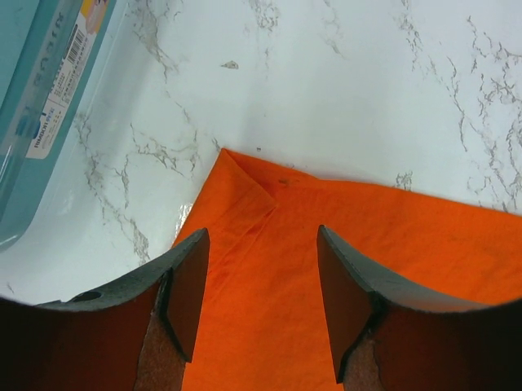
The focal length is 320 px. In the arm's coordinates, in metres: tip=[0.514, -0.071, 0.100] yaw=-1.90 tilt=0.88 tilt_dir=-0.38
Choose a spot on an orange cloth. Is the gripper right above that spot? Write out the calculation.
Orange cloth: at (262, 341)
Where the gripper would land: (258, 223)
Gap right in the image ≈ 0.002 m
Gap up in the image ≈ -0.089 m
Image right, in the arm's axes = (cos(yaw), sin(yaw)) = (cos(-1.90), sin(-1.90)) = (-0.323, -0.946)
Image up, in the arm's axes = (-sin(yaw), cos(yaw)) = (0.946, -0.323)
Move = gap right × image right + gap up × image up = 0.002 × (-0.323, -0.946) + (-0.089) × (0.946, -0.323) = (-0.085, 0.027) m
Goal = tip + move = (0.514, -0.071) + (-0.085, 0.027) = (0.429, -0.044) m
Length of the move = √((-0.085)² + 0.027²) = 0.089 m
Lined up (within 0.02 m)? 0.089 ≥ 0.02, so no
